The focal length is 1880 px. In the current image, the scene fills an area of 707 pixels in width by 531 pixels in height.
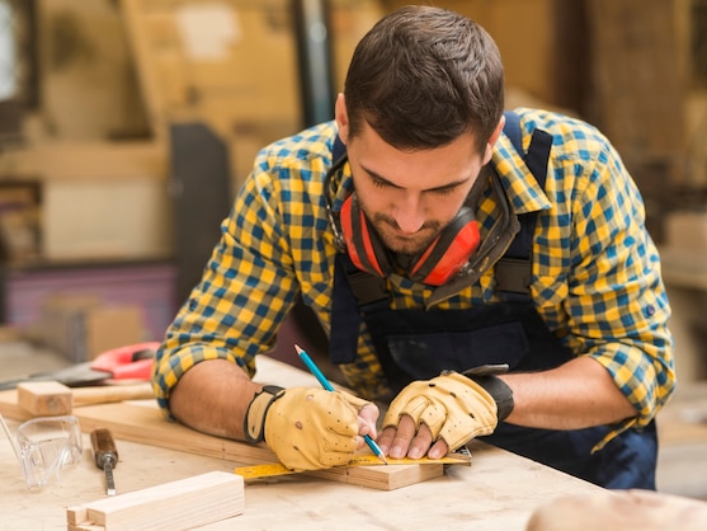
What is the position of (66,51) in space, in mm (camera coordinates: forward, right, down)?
(12125, -1846, -1376)

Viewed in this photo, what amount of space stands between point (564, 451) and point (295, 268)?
0.76 m

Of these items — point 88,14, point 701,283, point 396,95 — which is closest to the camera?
point 396,95

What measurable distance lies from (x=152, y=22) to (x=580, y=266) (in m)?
7.38

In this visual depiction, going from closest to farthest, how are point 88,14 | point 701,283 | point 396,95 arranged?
point 396,95, point 701,283, point 88,14

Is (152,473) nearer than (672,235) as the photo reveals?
Yes

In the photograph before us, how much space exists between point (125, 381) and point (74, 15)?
7.67 meters

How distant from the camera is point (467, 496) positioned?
130 inches

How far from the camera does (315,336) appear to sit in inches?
409

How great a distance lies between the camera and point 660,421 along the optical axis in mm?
8595

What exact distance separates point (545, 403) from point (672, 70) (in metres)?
7.40

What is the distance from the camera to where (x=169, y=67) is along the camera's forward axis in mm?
11181

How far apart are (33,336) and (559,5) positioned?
4.54 m

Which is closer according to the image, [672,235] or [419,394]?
[419,394]

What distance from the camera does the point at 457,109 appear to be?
361 centimetres

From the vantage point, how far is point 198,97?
11.3 m

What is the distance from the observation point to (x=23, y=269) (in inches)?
413

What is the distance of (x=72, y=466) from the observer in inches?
147

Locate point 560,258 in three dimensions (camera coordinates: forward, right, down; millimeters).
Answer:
(4111, 452, -15)

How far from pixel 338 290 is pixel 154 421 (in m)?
0.51

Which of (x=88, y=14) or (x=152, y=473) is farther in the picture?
(x=88, y=14)

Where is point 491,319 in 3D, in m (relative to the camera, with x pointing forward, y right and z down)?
(4.30, 0.32, 0.12)

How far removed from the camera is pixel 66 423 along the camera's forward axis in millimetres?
3807
